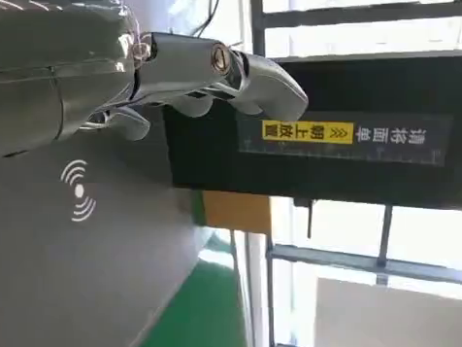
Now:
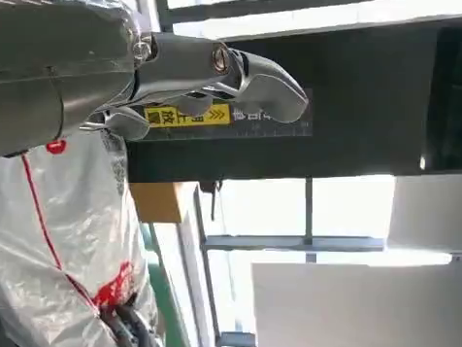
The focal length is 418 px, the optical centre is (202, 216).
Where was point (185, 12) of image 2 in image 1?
[278, 17]
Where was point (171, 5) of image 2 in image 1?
[265, 9]
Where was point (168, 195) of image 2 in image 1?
[261, 207]
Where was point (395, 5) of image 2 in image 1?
out of view
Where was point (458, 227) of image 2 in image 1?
out of view
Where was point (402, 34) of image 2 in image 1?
out of view
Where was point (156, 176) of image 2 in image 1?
[263, 190]
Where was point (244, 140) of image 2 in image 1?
[363, 163]
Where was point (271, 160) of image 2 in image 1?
[390, 187]
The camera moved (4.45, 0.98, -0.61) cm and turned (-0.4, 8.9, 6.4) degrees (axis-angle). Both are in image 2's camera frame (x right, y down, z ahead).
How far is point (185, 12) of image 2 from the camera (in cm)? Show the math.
Same point in image 1: (278, 17)
Lens distortion: small
With the camera's turn undone = (278, 17) rotated by (0.4, -8.9, -6.4) degrees = (190, 12)
Disparity in x = 190 − 185 = 5 px, too small to triangulate
Depth by eye ≈ 298.1 cm
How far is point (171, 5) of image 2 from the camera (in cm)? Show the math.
Same point in image 1: (265, 9)
Lens distortion: small
With the camera's turn undone = (265, 9) rotated by (0.4, -8.9, -6.4) degrees = (176, 5)
Disparity in x = 176 − 171 = 5 px, too small to triangulate
Depth by eye ≈ 298.1 cm
